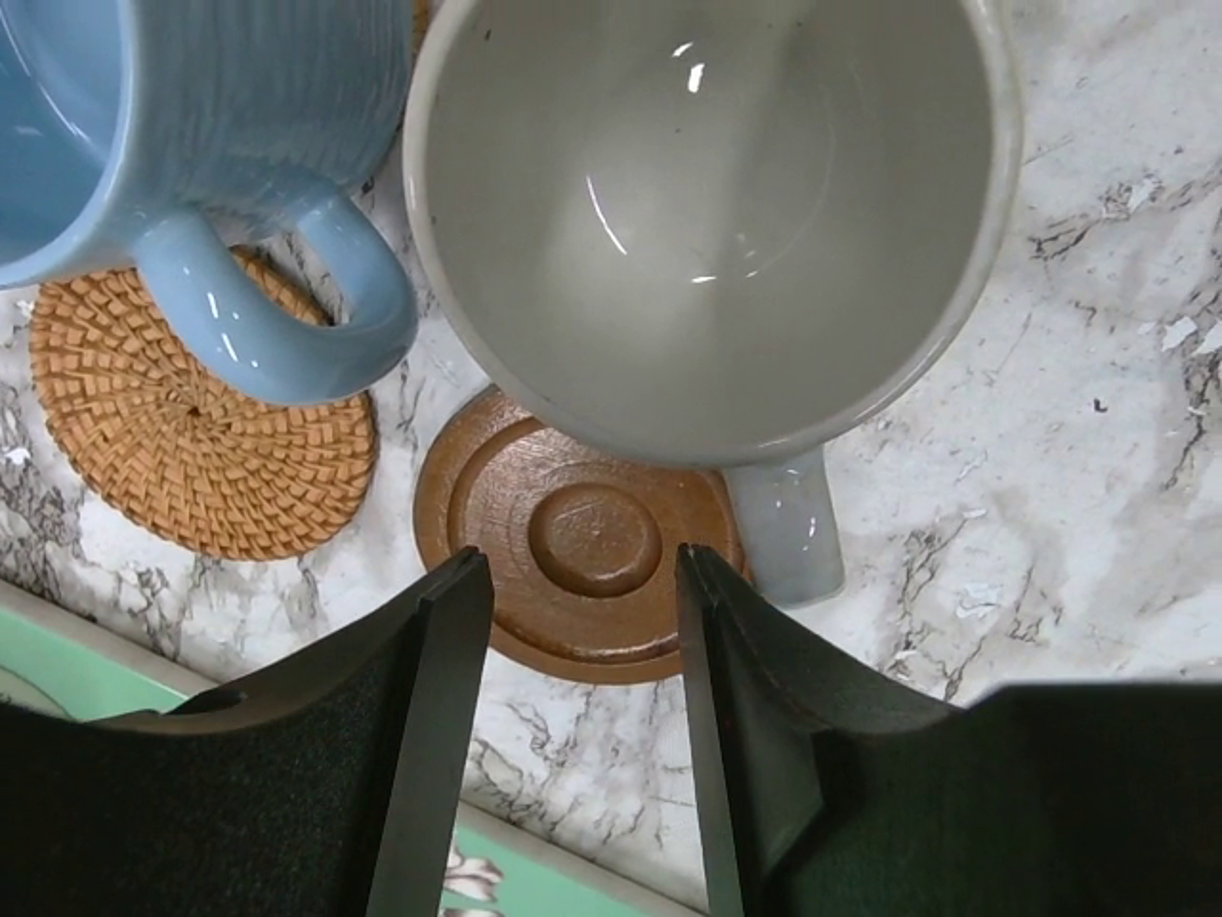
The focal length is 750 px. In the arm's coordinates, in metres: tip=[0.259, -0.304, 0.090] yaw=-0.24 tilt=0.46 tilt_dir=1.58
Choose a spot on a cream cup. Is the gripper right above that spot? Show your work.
Cream cup: at (707, 211)
Going straight down, the gripper lands at: (622, 425)
Offset right in the picture ≈ 0.021 m
Offset up in the picture ≈ 0.060 m
Picture right, in the arm's axes = (cos(yaw), sin(yaw)) = (cos(-0.24), sin(-0.24)) = (0.971, -0.238)
Picture up, in the arm's axes = (-sin(yaw), cos(yaw)) = (0.238, 0.971)
Move = offset right × picture right + offset up × picture up = 0.021 × (0.971, -0.238) + 0.060 × (0.238, 0.971) = (0.035, 0.053) m
New position = tip + move = (0.259, -0.304) + (0.035, 0.053) = (0.294, -0.251) m
Distance to move = √(0.035² + 0.053²) = 0.064 m
Lined up (within 0.02 m)? 0.064 ≥ 0.02, so no
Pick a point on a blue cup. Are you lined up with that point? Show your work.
Blue cup: at (172, 134)
Going straight down, the gripper lands at: (622, 425)
Offset right in the picture ≈ -0.056 m
Offset up in the picture ≈ 0.078 m
Picture right, in the arm's axes = (cos(yaw), sin(yaw)) = (cos(-0.24), sin(-0.24)) = (0.971, -0.238)
Picture up, in the arm's axes = (-sin(yaw), cos(yaw)) = (0.238, 0.971)
Move = offset right × picture right + offset up × picture up = -0.056 × (0.971, -0.238) + 0.078 × (0.238, 0.971) = (-0.036, 0.089) m
New position = tip + move = (0.259, -0.304) + (-0.036, 0.089) = (0.223, -0.215) m
Distance to move = √((-0.036)² + 0.089²) = 0.096 m
Lined up (within 0.02 m)? 0.096 ≥ 0.02, so no
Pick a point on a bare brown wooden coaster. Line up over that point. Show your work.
Bare brown wooden coaster: at (573, 554)
Going straight down, the gripper lands at: (622, 425)
Offset right in the picture ≈ -0.014 m
Offset up in the picture ≈ -0.043 m
Picture right, in the arm's axes = (cos(yaw), sin(yaw)) = (cos(-0.24), sin(-0.24)) = (0.971, -0.238)
Picture up, in the arm's axes = (-sin(yaw), cos(yaw)) = (0.238, 0.971)
Move = offset right × picture right + offset up × picture up = -0.014 × (0.971, -0.238) + (-0.043) × (0.238, 0.971) = (-0.024, -0.038) m
New position = tip + move = (0.259, -0.304) + (-0.024, -0.038) = (0.235, -0.342) m
Distance to move = √((-0.024)² + (-0.038)²) = 0.045 m
Lined up before the move (within 0.02 m)? 0.045 ≥ 0.02, so no
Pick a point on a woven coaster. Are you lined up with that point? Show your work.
Woven coaster: at (191, 411)
Going straight down, the gripper lands at: (622, 425)
Offset right in the picture ≈ -0.131 m
Offset up in the picture ≈ 0.000 m
Picture right, in the arm's axes = (cos(yaw), sin(yaw)) = (cos(-0.24), sin(-0.24)) = (0.971, -0.238)
Picture up, in the arm's axes = (-sin(yaw), cos(yaw)) = (0.238, 0.971)
Move = offset right × picture right + offset up × picture up = -0.131 × (0.971, -0.238) + 0.000 × (0.238, 0.971) = (-0.127, 0.031) m
New position = tip + move = (0.259, -0.304) + (-0.127, 0.031) = (0.132, -0.273) m
Distance to move = √((-0.127)² + 0.031²) = 0.131 m
Lined up (within 0.02 m)? 0.131 ≥ 0.02, so no
